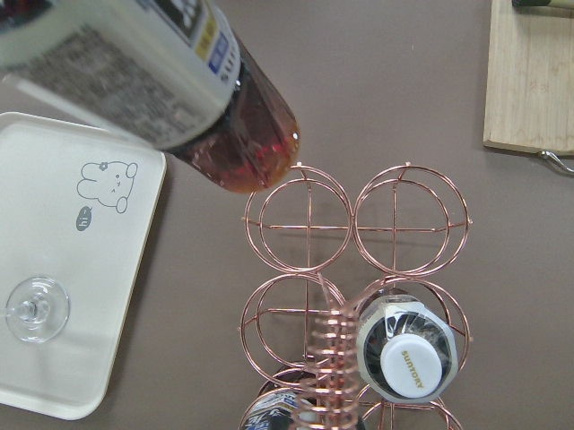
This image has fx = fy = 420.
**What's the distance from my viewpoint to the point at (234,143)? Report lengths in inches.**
7.8 in

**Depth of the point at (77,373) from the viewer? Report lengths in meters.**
0.440 m

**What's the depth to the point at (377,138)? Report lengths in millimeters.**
480 mm

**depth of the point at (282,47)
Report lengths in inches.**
19.8 in

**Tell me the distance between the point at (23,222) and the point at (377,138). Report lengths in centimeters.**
41.3 cm

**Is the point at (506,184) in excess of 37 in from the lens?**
no

